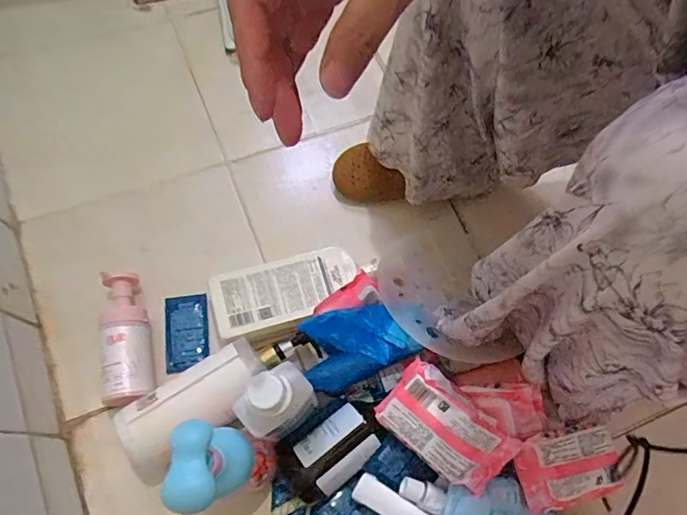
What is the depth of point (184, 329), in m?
0.638
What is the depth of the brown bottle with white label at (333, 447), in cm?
57.8
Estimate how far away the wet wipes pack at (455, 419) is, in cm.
55.2
